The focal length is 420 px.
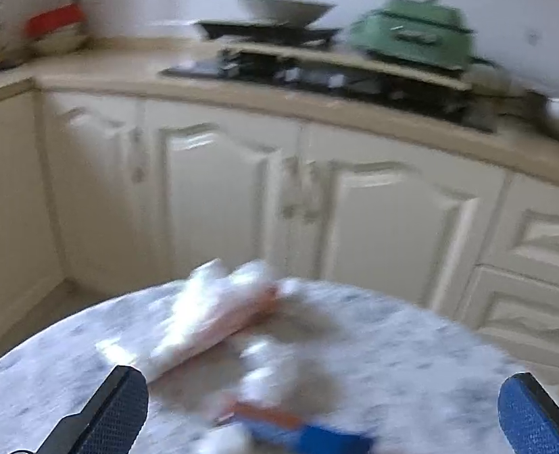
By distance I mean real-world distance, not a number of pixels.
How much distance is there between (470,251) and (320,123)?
390 millimetres

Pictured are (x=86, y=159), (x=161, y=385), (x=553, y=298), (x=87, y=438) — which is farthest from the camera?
(x=86, y=159)

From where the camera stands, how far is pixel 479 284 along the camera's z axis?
80.4 centimetres

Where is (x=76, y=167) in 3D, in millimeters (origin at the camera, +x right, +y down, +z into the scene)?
(-575, -166, 1102)

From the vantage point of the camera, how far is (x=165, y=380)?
1.058 ft

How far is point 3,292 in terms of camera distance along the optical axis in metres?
0.92

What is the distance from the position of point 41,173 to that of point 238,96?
559 millimetres

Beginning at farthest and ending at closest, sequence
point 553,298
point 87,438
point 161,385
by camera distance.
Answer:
point 553,298
point 161,385
point 87,438

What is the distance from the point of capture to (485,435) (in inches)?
10.53

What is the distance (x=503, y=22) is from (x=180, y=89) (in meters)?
0.90

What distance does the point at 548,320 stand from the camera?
2.492ft

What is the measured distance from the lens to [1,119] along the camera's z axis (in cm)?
81.0

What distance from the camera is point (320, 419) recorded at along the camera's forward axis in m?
0.29

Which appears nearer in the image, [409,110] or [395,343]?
[395,343]

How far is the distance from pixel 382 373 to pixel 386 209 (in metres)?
0.54

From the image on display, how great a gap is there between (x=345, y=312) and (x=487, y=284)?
1.776 feet

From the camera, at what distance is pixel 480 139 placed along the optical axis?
2.257 ft

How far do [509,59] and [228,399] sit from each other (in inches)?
46.34

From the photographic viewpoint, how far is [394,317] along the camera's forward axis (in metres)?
0.39

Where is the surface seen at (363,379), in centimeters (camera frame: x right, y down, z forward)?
(6.6, 12.3, 32.5)

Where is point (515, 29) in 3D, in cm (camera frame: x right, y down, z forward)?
(65.7, -57.1, 98.4)

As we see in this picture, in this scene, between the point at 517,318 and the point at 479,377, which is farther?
the point at 517,318

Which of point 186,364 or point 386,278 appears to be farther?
point 386,278
